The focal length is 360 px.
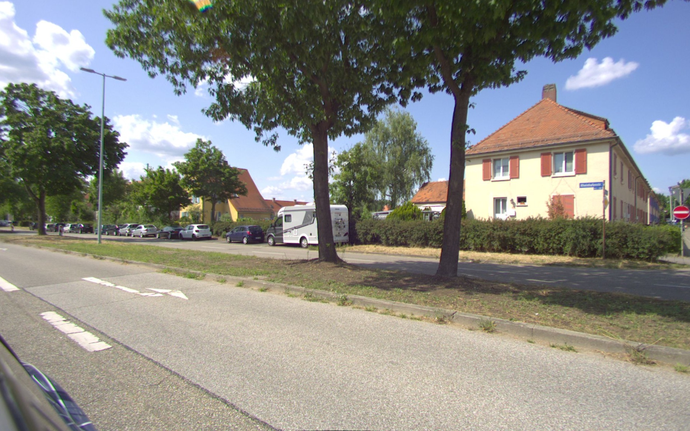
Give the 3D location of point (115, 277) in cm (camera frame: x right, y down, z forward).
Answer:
(-603, 166, 963)

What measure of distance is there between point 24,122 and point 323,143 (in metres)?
37.4

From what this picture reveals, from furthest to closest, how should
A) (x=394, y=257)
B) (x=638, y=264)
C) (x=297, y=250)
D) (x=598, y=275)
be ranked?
(x=297, y=250) > (x=394, y=257) > (x=638, y=264) > (x=598, y=275)

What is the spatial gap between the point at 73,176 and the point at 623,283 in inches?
1392

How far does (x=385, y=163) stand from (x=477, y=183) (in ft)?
38.6

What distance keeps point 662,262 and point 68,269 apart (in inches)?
833

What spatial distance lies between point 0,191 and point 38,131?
36575 millimetres

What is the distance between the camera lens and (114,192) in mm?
56257

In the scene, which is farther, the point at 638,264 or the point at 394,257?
the point at 394,257

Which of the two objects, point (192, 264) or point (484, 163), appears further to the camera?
point (484, 163)

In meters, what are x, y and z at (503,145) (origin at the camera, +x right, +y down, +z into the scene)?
(11.27, -4.59, 24.69)

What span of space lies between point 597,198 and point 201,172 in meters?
32.6

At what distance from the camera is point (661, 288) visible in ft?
27.2

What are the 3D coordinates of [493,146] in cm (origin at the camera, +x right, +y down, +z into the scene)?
(1079, -463, 2520)

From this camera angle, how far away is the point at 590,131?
21327mm

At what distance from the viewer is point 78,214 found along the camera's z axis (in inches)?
2583

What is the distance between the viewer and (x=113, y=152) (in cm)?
3317

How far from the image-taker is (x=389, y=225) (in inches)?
870

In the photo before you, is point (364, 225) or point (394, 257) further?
point (364, 225)

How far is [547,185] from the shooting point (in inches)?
895

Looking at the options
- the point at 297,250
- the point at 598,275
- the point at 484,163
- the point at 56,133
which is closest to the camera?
the point at 598,275

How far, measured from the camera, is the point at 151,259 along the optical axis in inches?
502

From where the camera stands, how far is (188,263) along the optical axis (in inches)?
453
